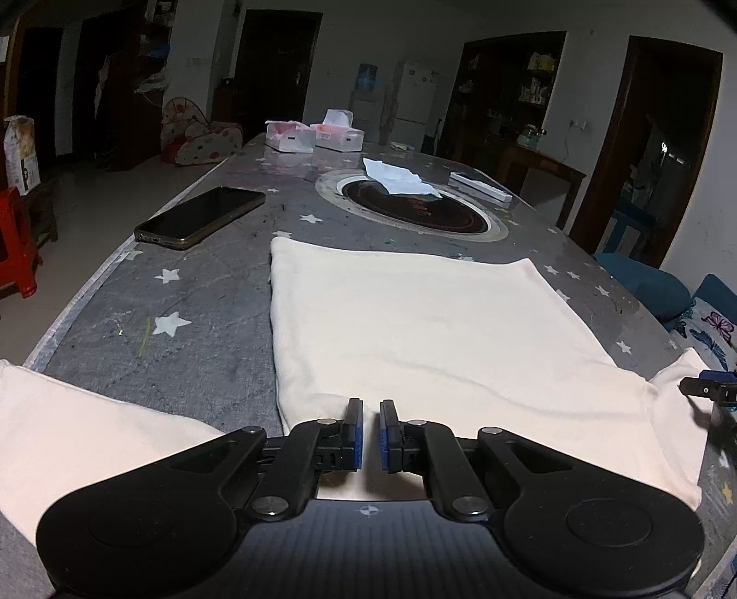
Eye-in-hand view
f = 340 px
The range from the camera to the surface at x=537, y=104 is 256 centimetres.
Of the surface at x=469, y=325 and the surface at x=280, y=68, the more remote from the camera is the surface at x=280, y=68.
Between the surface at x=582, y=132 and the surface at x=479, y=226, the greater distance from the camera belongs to the surface at x=582, y=132.
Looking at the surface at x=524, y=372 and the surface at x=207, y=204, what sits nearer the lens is the surface at x=524, y=372.
